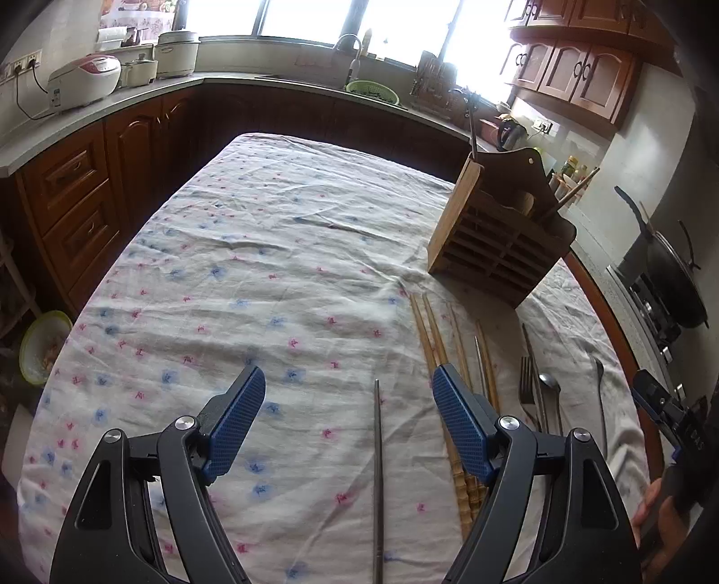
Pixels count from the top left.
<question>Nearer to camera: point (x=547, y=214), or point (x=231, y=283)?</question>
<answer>Point (x=231, y=283).</answer>
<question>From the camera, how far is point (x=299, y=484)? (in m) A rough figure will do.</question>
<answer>Approximately 0.14 metres.</answer>
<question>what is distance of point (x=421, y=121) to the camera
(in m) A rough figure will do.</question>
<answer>Approximately 1.15 metres.</answer>
